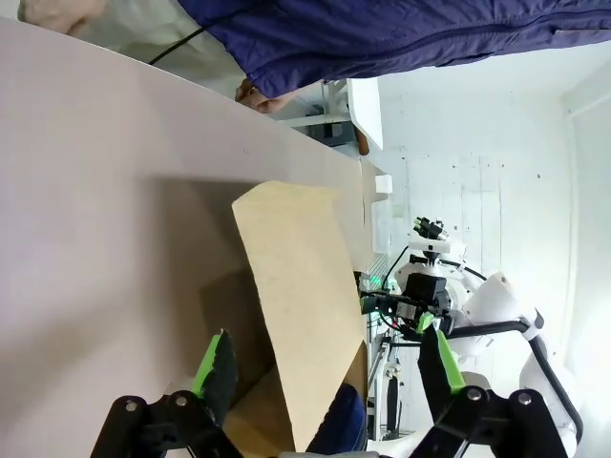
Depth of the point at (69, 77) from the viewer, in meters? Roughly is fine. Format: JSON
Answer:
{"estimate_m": 0.14}
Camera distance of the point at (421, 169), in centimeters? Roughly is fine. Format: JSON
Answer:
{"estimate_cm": 303}
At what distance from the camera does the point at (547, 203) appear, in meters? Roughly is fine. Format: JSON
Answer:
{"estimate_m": 2.65}
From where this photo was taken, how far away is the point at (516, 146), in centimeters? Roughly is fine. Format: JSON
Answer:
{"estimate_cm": 269}
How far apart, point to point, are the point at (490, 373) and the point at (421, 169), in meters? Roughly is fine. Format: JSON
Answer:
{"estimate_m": 2.21}
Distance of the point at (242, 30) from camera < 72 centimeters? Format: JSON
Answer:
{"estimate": true}
